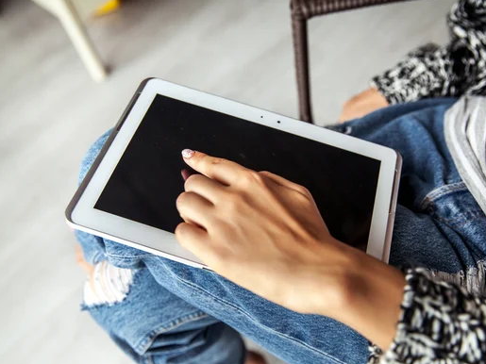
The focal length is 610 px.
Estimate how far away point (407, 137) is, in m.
0.58
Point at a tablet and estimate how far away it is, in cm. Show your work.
Location: (236, 138)
Edge pixels: (92, 166), (397, 177)
Apparent span = √((397 - 92)² + (177 - 166)²) = 305 px
True span ≈ 25.3 cm
Depth = focal length × true span / apparent span = 610 × 25.3 / 305 = 50.6 cm
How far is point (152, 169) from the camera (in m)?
0.49
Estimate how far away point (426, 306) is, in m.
0.38
